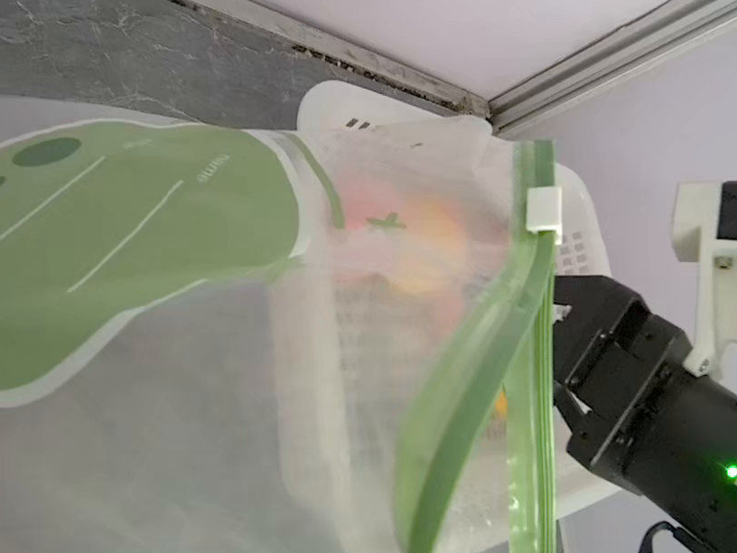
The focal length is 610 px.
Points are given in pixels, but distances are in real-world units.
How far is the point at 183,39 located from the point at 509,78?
38.5cm

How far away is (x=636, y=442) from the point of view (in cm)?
23.3

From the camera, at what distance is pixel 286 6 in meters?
0.512

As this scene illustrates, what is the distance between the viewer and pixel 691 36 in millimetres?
572

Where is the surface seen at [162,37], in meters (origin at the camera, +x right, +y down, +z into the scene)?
(-0.138, -0.152, 0.416)

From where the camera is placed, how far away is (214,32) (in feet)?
1.461

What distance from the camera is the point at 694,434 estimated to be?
21.9cm

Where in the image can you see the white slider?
[544, 207]

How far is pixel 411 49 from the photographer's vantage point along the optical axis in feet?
1.967

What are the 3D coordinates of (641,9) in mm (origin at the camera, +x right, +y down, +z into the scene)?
(270, -246, 578)

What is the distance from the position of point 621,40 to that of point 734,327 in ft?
1.480

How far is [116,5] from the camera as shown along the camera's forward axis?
0.398 m

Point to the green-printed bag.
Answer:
(106, 442)

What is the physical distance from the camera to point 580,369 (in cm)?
23.3
